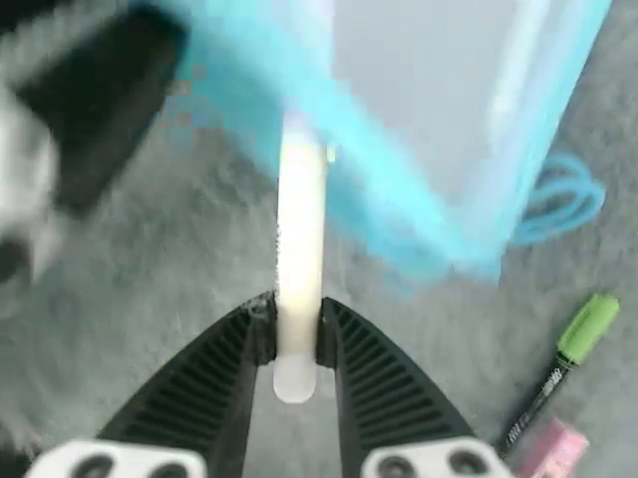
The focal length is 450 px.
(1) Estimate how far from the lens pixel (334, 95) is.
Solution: 12 cm.
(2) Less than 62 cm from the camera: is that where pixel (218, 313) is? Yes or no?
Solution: Yes.
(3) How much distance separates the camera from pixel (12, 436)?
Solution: 26 cm.
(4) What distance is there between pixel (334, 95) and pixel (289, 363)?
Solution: 8 cm.
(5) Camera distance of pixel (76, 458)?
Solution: 7 cm.
